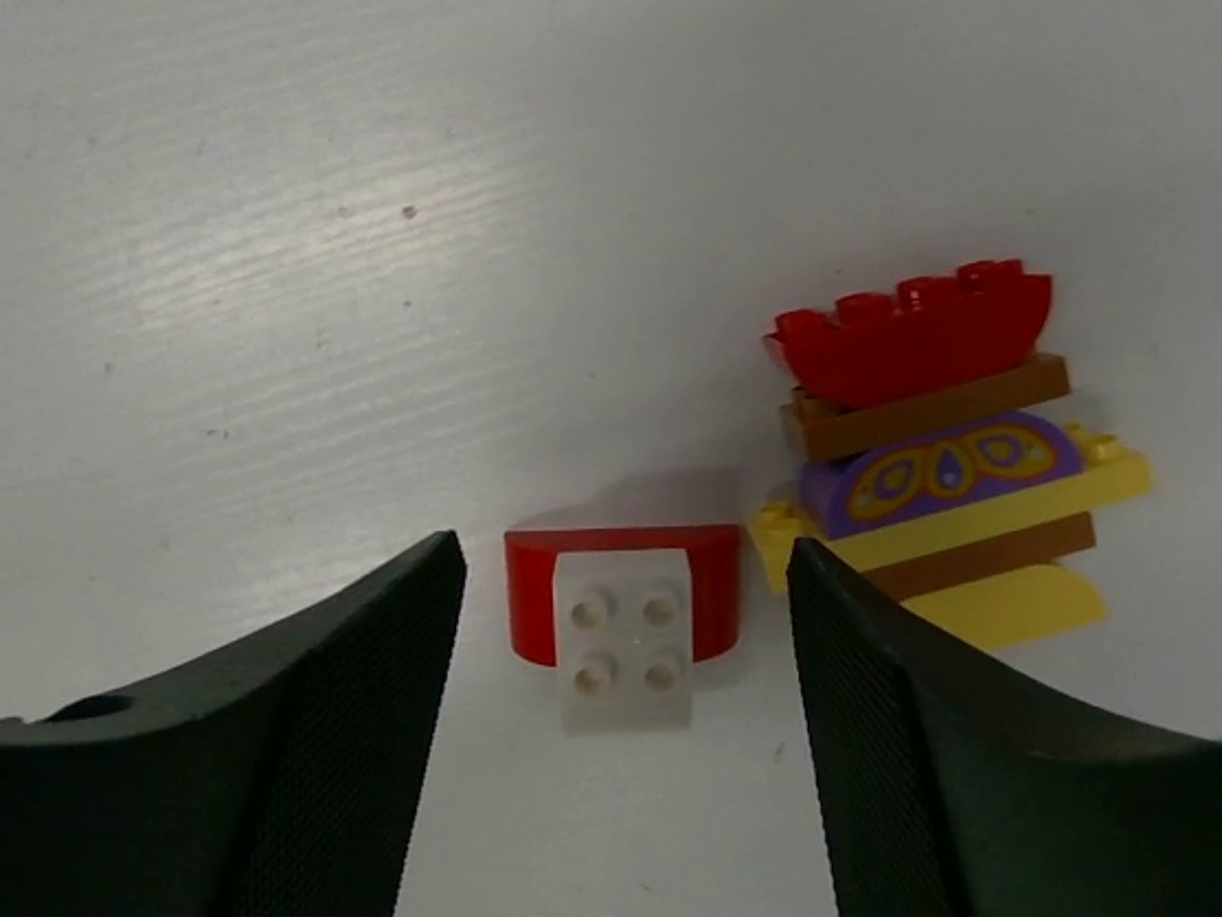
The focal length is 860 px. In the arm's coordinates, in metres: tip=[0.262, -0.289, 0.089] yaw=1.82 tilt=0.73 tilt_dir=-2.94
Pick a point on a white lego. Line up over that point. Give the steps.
White lego: at (621, 602)
Going straight down, the gripper lands at: (622, 469)
Offset right in the picture ≈ 0.001 m
Offset up in the picture ≈ -0.026 m
Picture right, in the arm's axes = (cos(yaw), sin(yaw)) = (cos(1.82), sin(1.82)) = (-0.247, 0.969)
Picture up, in the arm's axes = (-sin(yaw), cos(yaw)) = (-0.969, -0.247)
Move = offset right × picture right + offset up × picture up = 0.001 × (-0.247, 0.969) + (-0.026) × (-0.969, -0.247) = (0.025, 0.007) m
New position = tip + move = (0.262, -0.289) + (0.025, 0.007) = (0.287, -0.282) m
Length of the move = √(0.025² + 0.007²) = 0.026 m
Lined up before the move (within 0.02 m)? 0.026 ≥ 0.02, so no
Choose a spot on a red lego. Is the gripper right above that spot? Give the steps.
Red lego: at (948, 332)
Going straight down, the gripper lands at: (622, 469)
Offset right in the picture ≈ 0.074 m
Offset up in the picture ≈ 0.038 m
Picture right, in the arm's axes = (cos(yaw), sin(yaw)) = (cos(1.82), sin(1.82)) = (-0.247, 0.969)
Picture up, in the arm's axes = (-sin(yaw), cos(yaw)) = (-0.969, -0.247)
Move = offset right × picture right + offset up × picture up = 0.074 × (-0.247, 0.969) + 0.038 × (-0.969, -0.247) = (-0.055, 0.062) m
New position = tip + move = (0.262, -0.289) + (-0.055, 0.062) = (0.207, -0.227) m
Length of the move = √((-0.055)² + 0.062²) = 0.083 m
Lined up (within 0.02 m)? 0.083 ≥ 0.02, so no
